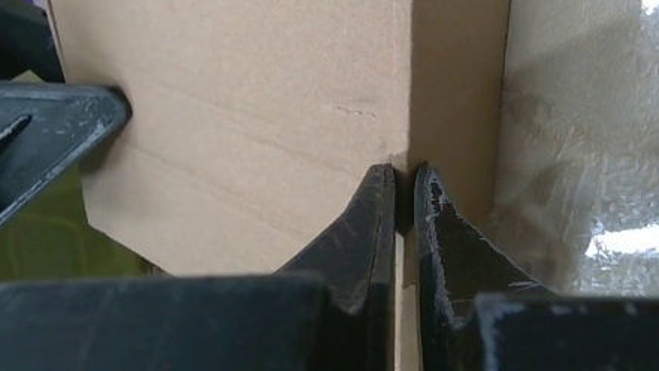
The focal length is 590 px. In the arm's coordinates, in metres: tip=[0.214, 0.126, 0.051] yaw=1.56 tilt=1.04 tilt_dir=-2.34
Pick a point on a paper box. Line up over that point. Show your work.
Paper box: at (286, 50)
Spot straight below the gripper: (471, 160)
Gap right in the picture ≈ -0.029 m
Gap up in the picture ≈ 0.031 m
Picture right, in the arm's axes = (cos(yaw), sin(yaw)) = (cos(1.56), sin(1.56)) = (0.011, 1.000)
Picture up, in the arm's axes = (-sin(yaw), cos(yaw)) = (-1.000, 0.011)
Move = gap right × picture right + gap up × picture up = -0.029 × (0.011, 1.000) + 0.031 × (-1.000, 0.011) = (-0.031, -0.029) m
Goal = tip + move = (0.214, 0.126) + (-0.031, -0.029) = (0.183, 0.097) m
Length of the move = √((-0.031)² + (-0.029)²) = 0.042 m
Already lined up (within 0.02 m)? 0.042 ≥ 0.02, so no
